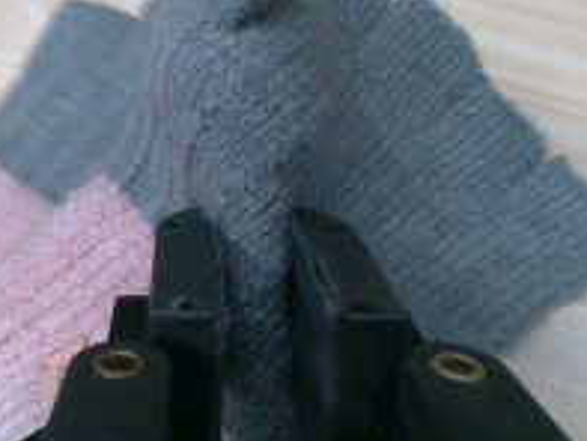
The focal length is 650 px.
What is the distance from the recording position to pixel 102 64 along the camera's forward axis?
0.643ft

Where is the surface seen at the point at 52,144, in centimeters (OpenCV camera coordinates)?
(-7.1, -2.3, 18.3)

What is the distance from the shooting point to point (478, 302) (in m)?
0.14

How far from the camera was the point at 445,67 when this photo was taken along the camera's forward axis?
139mm

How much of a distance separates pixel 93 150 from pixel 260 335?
11.3 cm

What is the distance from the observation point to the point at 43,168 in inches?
7.04

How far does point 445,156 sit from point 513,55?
81 mm

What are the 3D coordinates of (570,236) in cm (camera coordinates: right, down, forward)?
(5.3, 0.3, 13.6)

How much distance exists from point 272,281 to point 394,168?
0.05 meters

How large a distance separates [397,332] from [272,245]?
2.5 centimetres

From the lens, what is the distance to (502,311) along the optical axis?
135 mm

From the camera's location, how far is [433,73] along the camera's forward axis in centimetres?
13.8

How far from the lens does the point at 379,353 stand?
0.07 metres

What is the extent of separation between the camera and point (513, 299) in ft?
0.44

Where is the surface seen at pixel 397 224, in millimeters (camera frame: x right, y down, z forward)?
(20, 1, 132)

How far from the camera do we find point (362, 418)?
73mm

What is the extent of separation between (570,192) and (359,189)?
0.04m

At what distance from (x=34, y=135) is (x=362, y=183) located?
0.353ft
